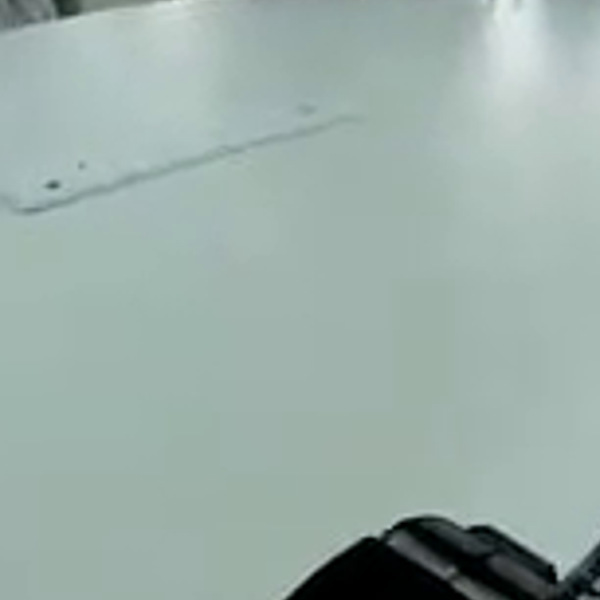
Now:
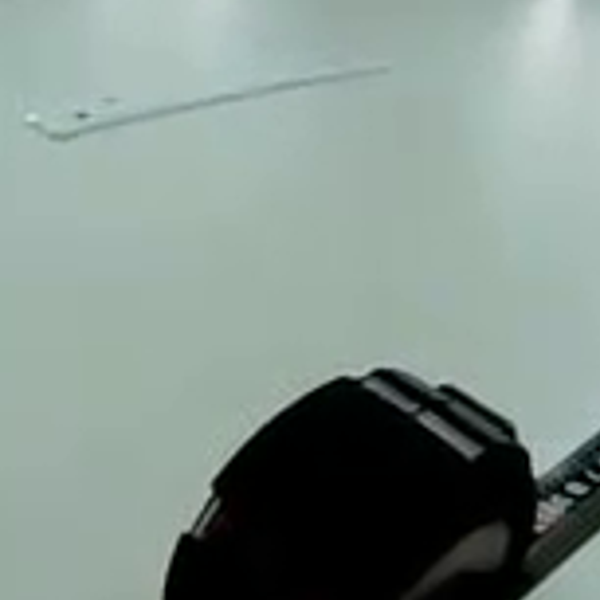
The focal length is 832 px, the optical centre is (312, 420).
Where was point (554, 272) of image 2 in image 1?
[557, 331]
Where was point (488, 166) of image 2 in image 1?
[477, 216]
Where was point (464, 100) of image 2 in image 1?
[446, 143]
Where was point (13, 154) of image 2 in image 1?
out of view
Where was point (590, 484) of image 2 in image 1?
out of view
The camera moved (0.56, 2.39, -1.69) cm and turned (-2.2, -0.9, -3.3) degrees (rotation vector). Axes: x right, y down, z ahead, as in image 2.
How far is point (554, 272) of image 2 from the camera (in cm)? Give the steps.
Match in image 1: (557, 331)
Lens distortion: too large to triangulate
Depth ≈ 39.9 cm
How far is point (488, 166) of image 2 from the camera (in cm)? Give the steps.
Match in image 1: (477, 216)
Lens distortion: too large to triangulate
Depth ≈ 50.6 cm
